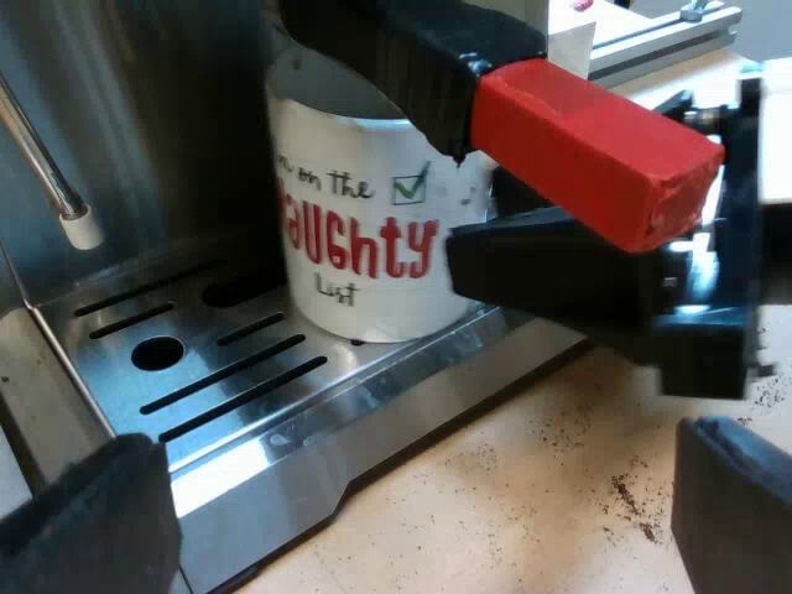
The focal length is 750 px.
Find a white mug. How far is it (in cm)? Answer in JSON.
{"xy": [373, 201], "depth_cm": 24.6}
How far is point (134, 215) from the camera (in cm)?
31.2
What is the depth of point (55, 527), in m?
0.09
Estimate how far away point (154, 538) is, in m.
0.11
